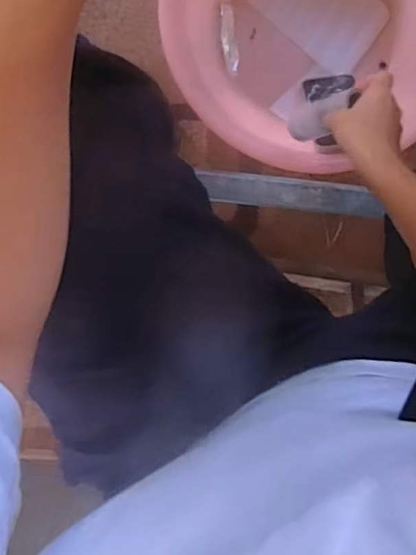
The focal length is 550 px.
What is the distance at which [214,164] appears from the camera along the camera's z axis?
76.0 cm

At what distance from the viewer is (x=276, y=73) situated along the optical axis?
70.3cm

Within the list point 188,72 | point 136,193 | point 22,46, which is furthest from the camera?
point 188,72

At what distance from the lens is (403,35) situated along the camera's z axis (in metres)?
0.656

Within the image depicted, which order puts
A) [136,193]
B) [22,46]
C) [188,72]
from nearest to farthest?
[22,46], [136,193], [188,72]

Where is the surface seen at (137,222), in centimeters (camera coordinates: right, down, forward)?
(-4.8, -4.0, 38.1)

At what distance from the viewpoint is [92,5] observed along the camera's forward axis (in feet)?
2.255

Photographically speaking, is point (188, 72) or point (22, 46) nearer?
point (22, 46)

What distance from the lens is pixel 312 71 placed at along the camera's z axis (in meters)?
0.697

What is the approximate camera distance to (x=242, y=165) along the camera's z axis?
0.772m

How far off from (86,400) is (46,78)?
8.83 inches

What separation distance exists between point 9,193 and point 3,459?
0.106 metres

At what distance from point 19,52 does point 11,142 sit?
0.038 metres

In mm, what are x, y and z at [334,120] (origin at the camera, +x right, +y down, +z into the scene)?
(115, -142, 473)

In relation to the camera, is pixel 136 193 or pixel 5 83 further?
pixel 136 193

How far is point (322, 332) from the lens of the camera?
1.393 feet

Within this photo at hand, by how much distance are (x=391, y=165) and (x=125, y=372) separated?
24.7 centimetres

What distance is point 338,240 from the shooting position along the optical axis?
76.4cm

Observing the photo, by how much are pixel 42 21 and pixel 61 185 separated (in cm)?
7.9

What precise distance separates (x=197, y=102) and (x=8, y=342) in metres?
0.416

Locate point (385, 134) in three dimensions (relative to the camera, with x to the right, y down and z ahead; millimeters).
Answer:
(146, -117, 426)

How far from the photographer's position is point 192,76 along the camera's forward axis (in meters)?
0.605

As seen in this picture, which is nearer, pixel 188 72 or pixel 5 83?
pixel 5 83
